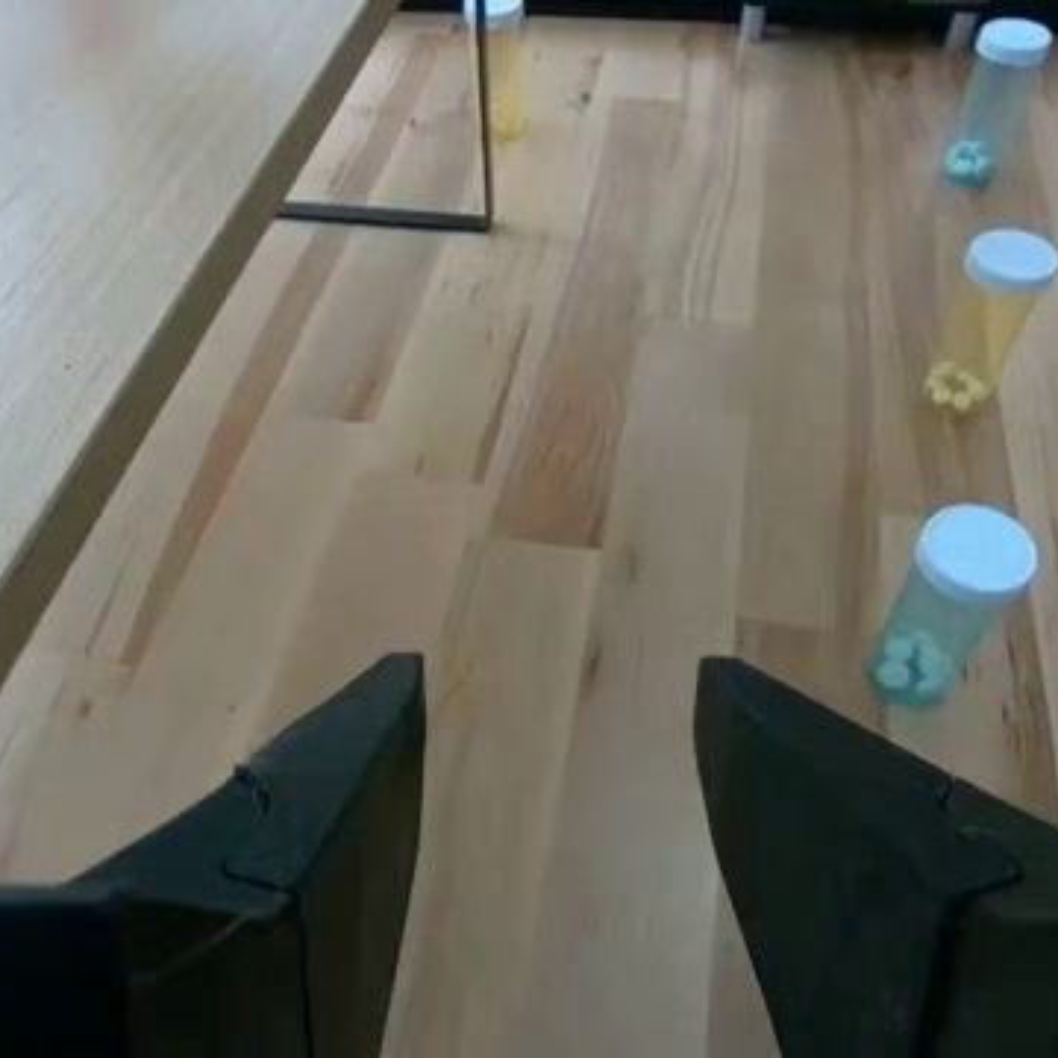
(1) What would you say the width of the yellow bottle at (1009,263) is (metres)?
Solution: 0.024 metres
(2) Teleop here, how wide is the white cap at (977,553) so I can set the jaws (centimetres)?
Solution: 2.8 centimetres
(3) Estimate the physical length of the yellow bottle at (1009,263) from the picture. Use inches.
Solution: 2.6 inches
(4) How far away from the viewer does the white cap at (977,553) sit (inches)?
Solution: 9.1 inches
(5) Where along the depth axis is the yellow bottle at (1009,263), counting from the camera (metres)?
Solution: 0.294 metres
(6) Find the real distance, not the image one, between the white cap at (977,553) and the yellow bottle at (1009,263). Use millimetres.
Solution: 119 millimetres
